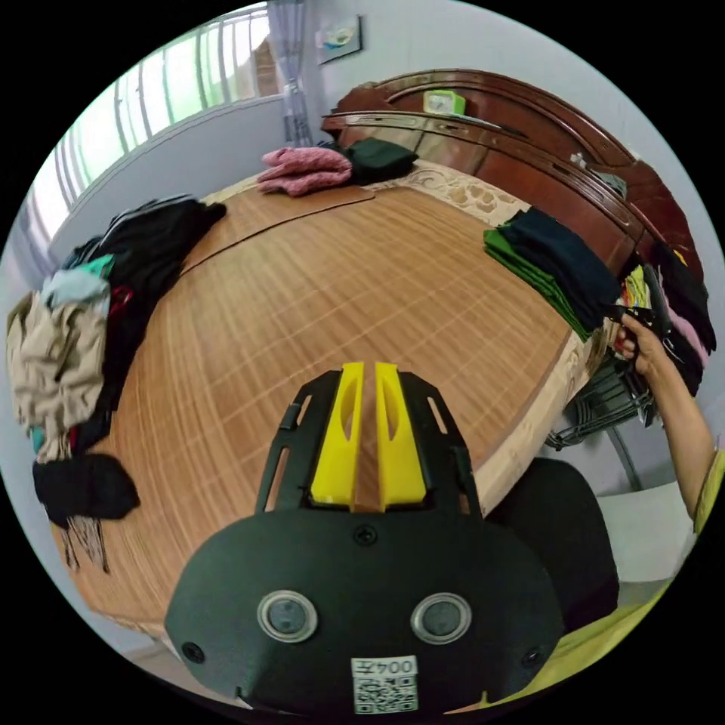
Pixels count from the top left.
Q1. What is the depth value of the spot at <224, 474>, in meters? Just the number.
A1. 0.259

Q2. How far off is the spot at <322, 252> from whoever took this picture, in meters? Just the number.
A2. 0.493

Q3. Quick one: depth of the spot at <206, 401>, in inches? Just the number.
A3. 12.4

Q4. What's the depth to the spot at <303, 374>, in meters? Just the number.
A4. 0.339

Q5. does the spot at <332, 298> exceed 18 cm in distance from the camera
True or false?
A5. True.

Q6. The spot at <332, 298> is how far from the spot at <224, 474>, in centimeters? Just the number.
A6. 37.1

